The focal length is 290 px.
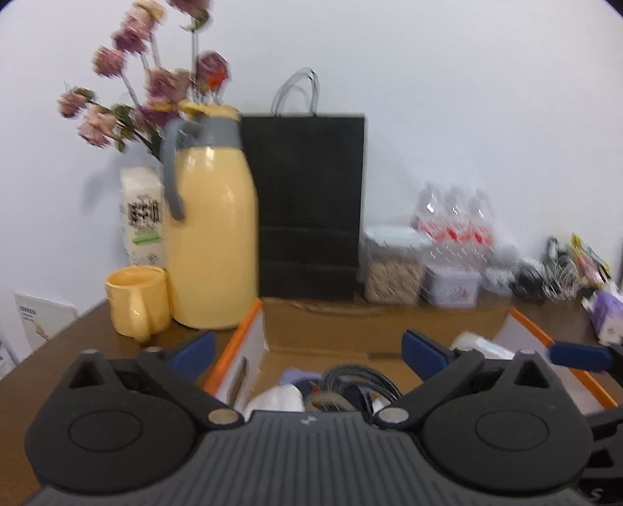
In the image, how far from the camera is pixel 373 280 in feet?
1.637

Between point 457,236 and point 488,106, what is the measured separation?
331 millimetres

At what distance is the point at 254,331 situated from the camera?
289 millimetres

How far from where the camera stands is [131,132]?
0.408 metres

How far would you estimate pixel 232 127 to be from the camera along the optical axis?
0.364 meters

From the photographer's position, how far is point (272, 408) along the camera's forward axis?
0.183 metres

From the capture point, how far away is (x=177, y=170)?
343 millimetres

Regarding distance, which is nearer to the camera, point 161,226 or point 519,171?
point 161,226

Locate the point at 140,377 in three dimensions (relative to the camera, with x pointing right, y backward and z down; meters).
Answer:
(-0.056, -0.078, 0.039)

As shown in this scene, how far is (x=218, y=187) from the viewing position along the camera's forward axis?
351 mm

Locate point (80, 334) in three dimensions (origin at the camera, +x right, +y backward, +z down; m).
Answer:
(-0.337, -0.319, 0.109)

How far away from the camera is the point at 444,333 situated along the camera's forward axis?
32.4cm

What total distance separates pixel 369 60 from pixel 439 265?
1.494ft

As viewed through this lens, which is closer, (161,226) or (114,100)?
(161,226)

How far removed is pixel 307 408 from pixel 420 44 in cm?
70.4

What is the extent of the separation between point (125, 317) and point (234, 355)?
0.690 ft

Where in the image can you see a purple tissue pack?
(608, 315)

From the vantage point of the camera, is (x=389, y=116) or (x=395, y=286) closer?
(x=395, y=286)
